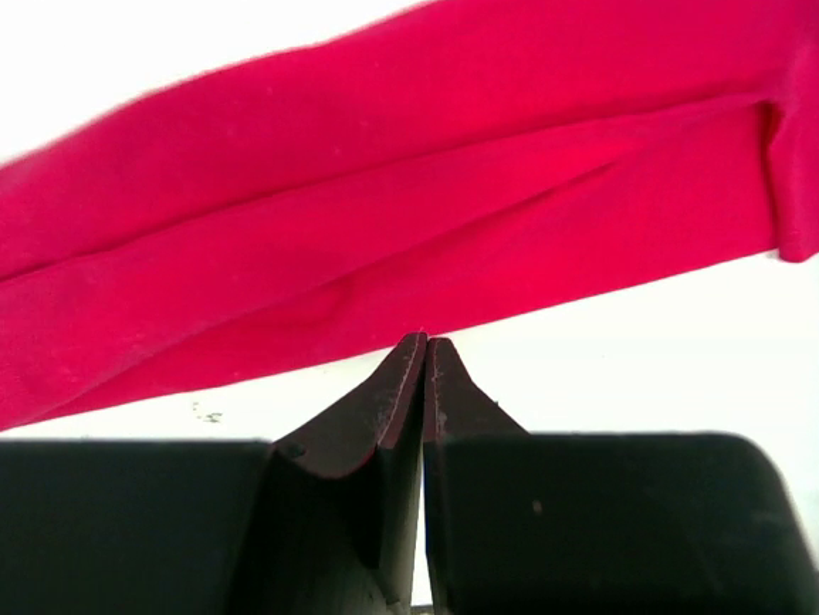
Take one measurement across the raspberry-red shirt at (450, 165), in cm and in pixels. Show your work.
True span ≈ 16.2 cm
Endpoints: (417, 7), (483, 321)
Span in pixels = sqrt((483 - 417)^2 + (321 - 7)^2) = 321 px
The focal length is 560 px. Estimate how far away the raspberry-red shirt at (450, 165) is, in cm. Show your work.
Depth = focal length * true span / span in pixels = 560 * 16.2 / 321 = 28.3 cm
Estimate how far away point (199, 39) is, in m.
0.23
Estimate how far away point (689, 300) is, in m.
0.36
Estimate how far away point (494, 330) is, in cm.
32.3
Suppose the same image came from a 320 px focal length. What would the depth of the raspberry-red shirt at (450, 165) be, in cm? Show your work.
Depth = focal length * true span / span in pixels = 320 * 16.2 / 321 = 16.1 cm
